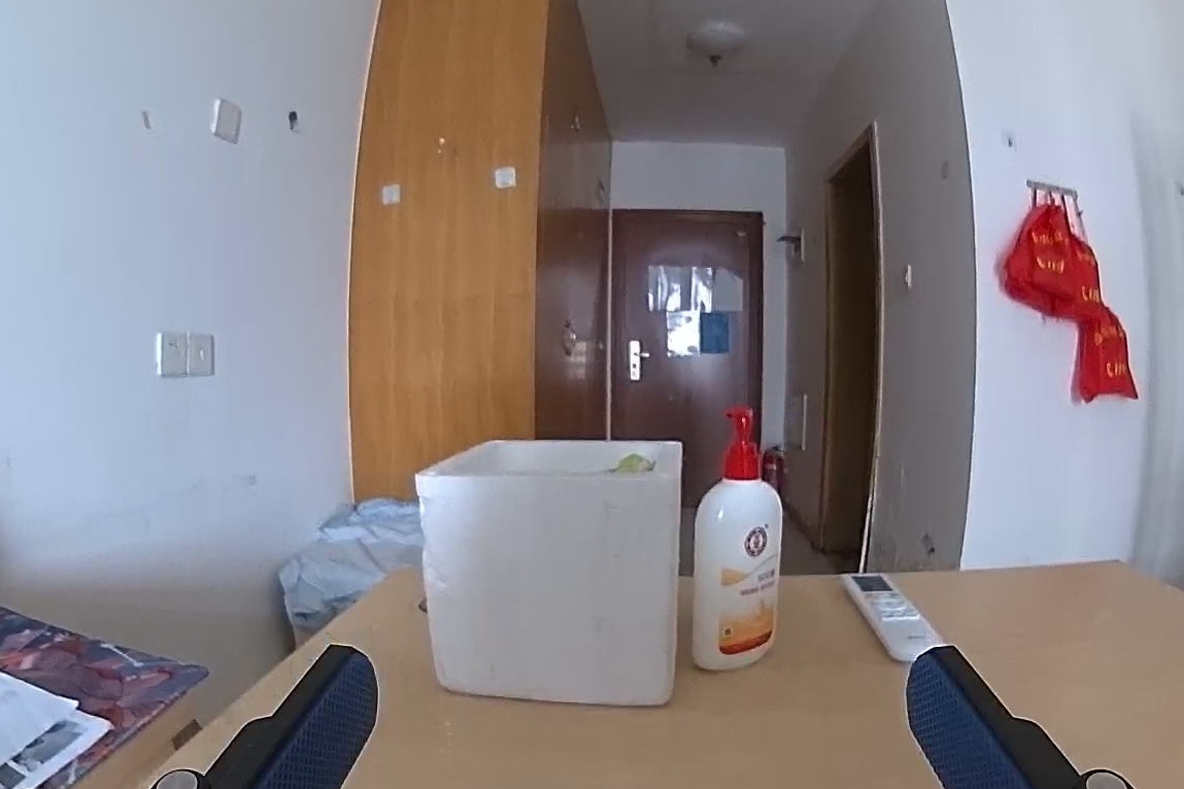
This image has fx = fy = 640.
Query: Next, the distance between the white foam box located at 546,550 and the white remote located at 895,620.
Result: about 32.0 cm
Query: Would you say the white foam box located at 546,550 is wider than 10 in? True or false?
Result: false
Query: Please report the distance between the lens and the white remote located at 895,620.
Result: about 51.8 cm
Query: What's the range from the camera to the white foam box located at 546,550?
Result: about 40.0 cm
